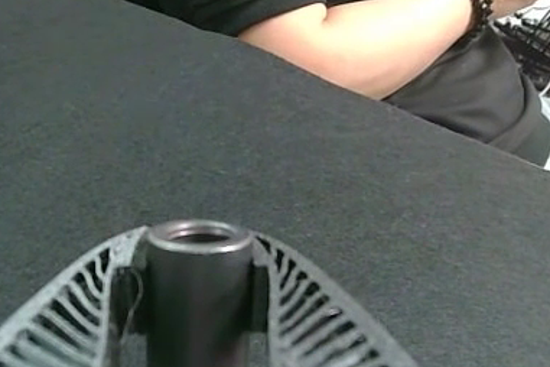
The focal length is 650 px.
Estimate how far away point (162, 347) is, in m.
0.124
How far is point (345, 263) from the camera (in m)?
0.291
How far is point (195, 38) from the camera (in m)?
0.440
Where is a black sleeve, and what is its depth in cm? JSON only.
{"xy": [199, 335], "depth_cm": 12.1}
